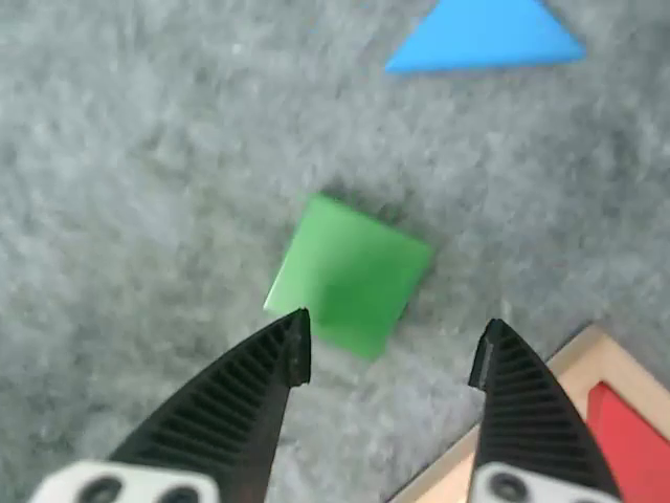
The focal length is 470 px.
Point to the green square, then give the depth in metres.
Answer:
[350, 276], 0.130 metres

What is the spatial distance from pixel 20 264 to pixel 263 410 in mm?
99

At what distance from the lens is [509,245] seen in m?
0.14

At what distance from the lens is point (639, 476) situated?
0.464 feet

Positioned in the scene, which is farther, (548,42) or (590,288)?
(590,288)

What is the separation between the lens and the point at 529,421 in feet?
0.29

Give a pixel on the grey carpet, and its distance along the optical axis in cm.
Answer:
(127, 158), 13.3 cm

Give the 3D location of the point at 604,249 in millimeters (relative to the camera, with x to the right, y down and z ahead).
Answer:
(73, -1, 134)

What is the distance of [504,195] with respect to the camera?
5.17 inches

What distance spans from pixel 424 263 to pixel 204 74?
0.254 feet

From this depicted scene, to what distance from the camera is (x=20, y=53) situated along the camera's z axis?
0.415ft

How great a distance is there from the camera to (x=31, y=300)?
0.14 m

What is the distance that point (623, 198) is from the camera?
0.428 feet

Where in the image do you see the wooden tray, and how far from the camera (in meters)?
(455,473), 0.145 meters

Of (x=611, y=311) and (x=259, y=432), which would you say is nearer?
(x=259, y=432)

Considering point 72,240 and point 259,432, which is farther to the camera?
point 72,240

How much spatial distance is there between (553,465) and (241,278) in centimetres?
9.4

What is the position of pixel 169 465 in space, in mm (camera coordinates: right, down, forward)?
(-28, 34, 76)

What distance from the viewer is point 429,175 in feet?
0.43

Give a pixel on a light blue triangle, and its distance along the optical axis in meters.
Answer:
[483,36], 0.112 meters

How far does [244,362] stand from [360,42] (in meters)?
0.09
